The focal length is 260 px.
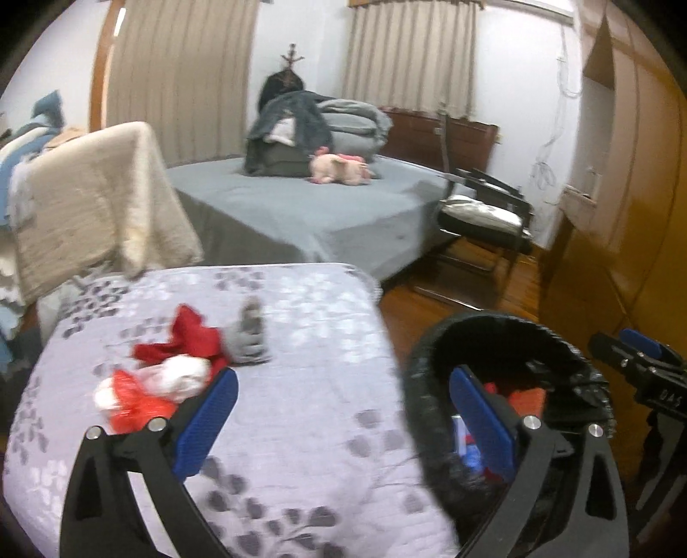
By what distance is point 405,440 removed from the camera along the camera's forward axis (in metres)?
0.224

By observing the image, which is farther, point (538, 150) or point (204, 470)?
point (538, 150)

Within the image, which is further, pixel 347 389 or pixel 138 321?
pixel 138 321

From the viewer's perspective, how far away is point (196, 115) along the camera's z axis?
5.695 ft

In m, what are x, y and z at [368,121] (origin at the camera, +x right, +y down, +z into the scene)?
(0.140, -0.959, 1.241)

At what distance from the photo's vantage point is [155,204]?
450 mm

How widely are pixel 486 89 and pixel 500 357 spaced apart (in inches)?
96.06

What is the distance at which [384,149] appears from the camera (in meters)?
2.387

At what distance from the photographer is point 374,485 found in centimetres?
18.6

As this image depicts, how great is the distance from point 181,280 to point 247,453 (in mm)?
323

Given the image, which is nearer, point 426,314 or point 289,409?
point 289,409

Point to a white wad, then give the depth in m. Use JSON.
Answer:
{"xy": [181, 380], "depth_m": 0.194}

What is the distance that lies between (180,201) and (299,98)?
88.4cm

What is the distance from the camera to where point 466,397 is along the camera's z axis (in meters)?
0.090

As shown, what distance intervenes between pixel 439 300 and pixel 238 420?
4.009 ft

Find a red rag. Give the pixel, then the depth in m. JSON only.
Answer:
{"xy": [188, 337], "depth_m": 0.255}

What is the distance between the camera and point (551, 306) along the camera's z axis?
1.066 meters

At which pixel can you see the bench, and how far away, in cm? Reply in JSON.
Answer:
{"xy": [300, 429], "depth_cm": 23.2}

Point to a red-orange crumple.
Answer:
[129,407]

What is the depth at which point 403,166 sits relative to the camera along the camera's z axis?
6.455ft

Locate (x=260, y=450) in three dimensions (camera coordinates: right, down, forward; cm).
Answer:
(-7.8, 14.8, 20.6)
